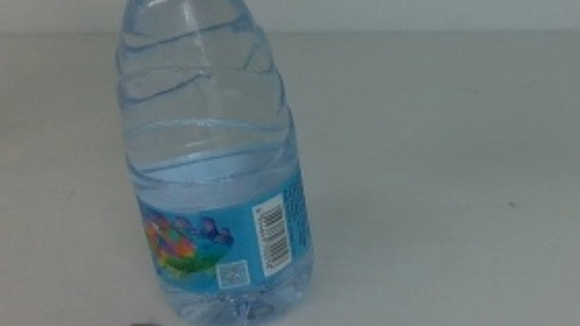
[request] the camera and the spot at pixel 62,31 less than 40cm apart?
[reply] No
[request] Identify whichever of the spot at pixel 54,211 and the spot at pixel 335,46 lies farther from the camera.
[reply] The spot at pixel 335,46
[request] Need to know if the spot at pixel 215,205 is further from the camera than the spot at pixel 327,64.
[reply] No
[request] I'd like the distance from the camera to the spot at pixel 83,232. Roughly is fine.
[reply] 47cm
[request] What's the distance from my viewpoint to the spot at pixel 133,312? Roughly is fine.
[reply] 41cm
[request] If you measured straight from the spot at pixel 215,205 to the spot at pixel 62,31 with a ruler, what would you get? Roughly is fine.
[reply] 39cm
